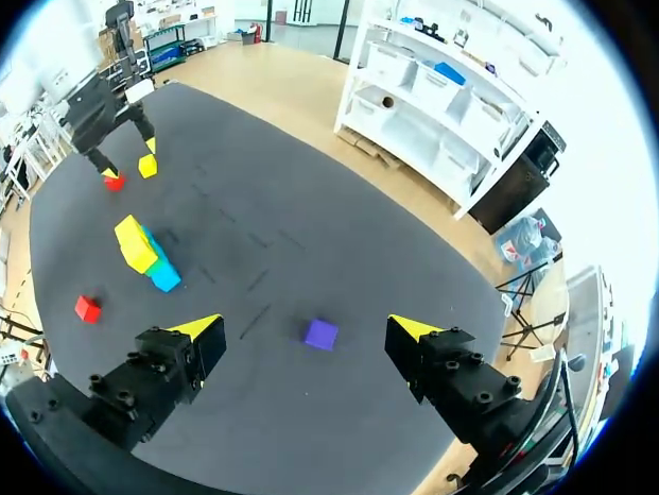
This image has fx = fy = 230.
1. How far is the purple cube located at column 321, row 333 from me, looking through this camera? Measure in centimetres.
About 23.8 centimetres
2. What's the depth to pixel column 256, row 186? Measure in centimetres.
About 34.3 centimetres
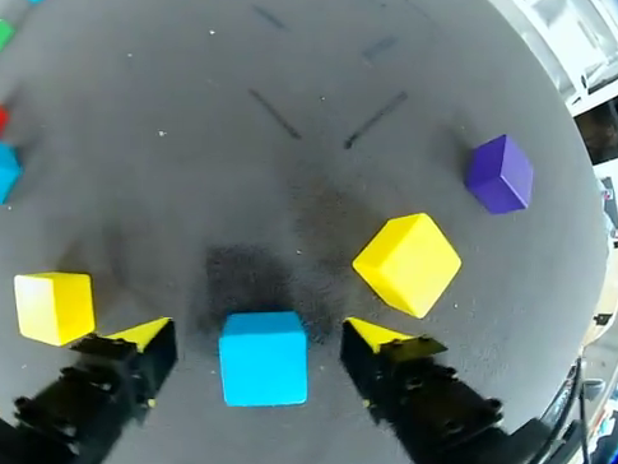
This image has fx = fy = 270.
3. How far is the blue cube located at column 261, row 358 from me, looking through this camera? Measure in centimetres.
About 8.1 centimetres
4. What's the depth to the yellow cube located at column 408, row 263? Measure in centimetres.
About 9.2 centimetres
